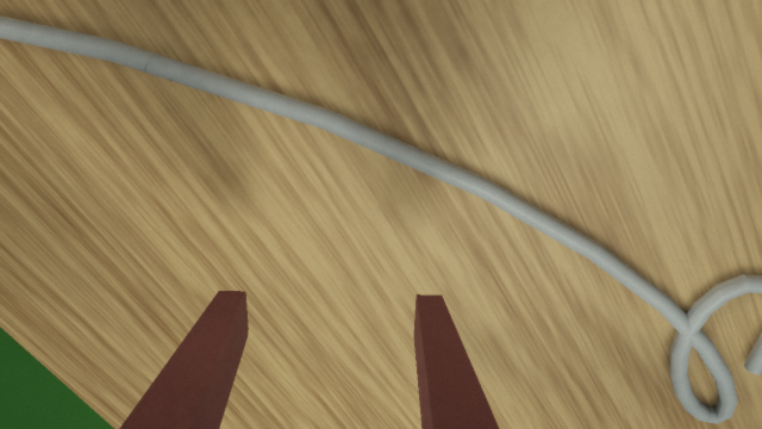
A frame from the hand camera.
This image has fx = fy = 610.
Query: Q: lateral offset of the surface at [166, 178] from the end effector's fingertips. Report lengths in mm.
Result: 55mm to the left
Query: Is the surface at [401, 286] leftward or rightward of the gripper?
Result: right
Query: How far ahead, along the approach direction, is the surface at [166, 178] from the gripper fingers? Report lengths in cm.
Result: 4.2cm
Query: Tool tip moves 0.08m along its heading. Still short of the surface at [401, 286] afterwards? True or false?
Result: false
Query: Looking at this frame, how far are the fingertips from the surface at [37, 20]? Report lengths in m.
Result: 0.116m
